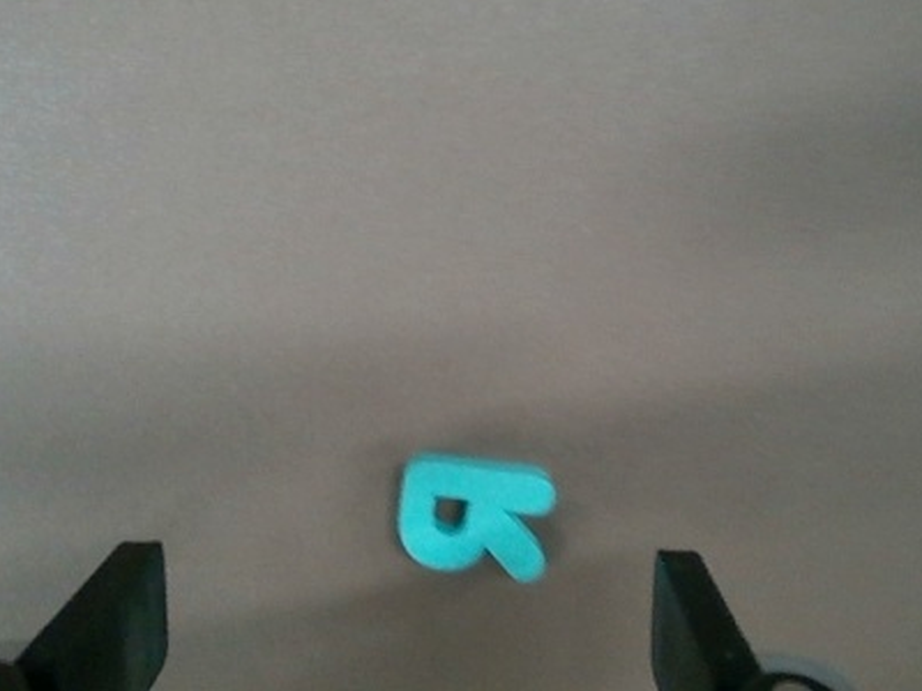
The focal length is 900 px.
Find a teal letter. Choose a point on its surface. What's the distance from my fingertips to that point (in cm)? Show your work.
Where the fingertips would meet: pixel (409, 598), depth: about 16.4 cm
Teal letter: pixel (471, 514), depth: about 20.2 cm
Ahead = object depth - fingertip depth = 20.2 - 16.4 = 3.8 cm
Right of the fingertips: about 1.2 cm
Down from the fingertips: about -0.5 cm
Distance = sqrt(ahead^2 + right^2 + down^2) = sqrt(3.8^2 + 1.2^2 + (-0.5)^2) = 4.0 cm
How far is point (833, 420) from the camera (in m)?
0.208
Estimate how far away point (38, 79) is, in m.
0.196
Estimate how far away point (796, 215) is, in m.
0.202
